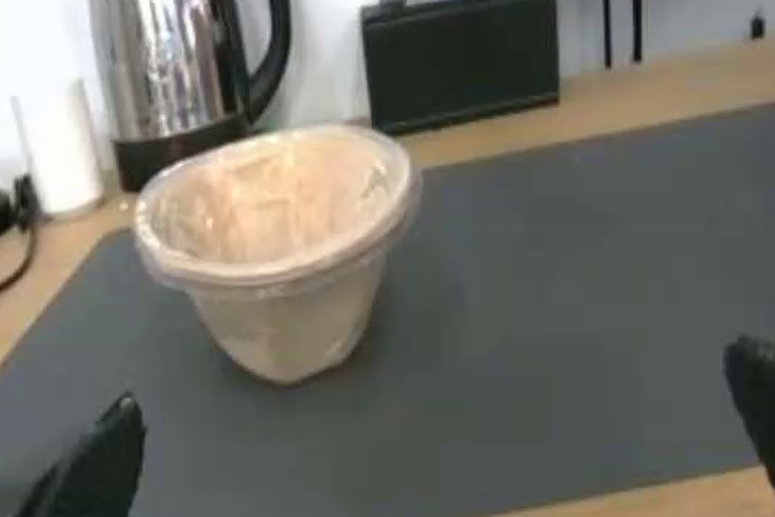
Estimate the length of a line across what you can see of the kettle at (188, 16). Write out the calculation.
Real size ≈ 20.2 cm
Edges: (92, 33), (289, 0)
Size in the image = √((289 - 92)² + (33 - 0)²) = 200 px
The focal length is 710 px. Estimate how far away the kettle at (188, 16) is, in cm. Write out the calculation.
Depth = focal length × real size / size in the image = 710 × 20.2 / 200 = 71.7 cm
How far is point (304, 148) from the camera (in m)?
0.464
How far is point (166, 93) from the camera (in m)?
0.695
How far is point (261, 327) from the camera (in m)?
0.326
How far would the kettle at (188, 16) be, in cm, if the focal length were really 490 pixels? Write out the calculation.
Depth = focal length × real size / size in the image = 490 × 20.2 / 200 = 49.5 cm
